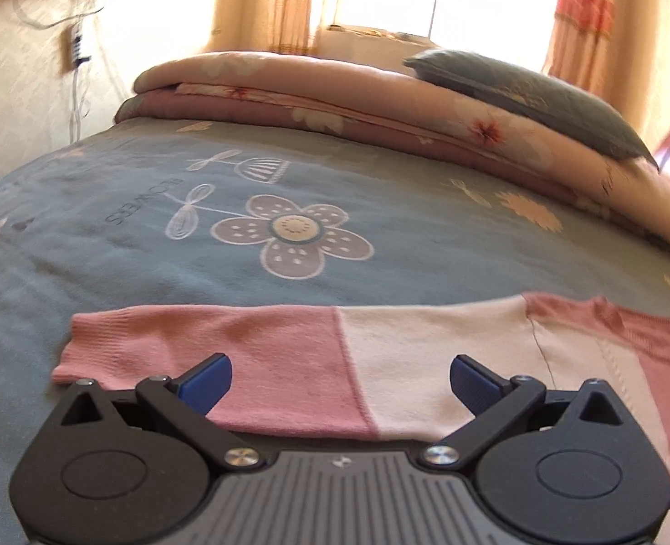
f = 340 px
If I drew a straight line from the grey-blue pillow at (527, 96) to the folded pink floral quilt at (391, 101), how long would it be (millimeters)? Tell me briefly.
My estimate is 344 mm.
Now determine: point (353, 125) or point (370, 179), which is farther from the camera? Tell me briefly.
It's point (353, 125).
Where along the depth axis is point (280, 77), counting from the camera (millimeters)? Tell me briefly.
Point (280, 77) sits about 727 mm away.
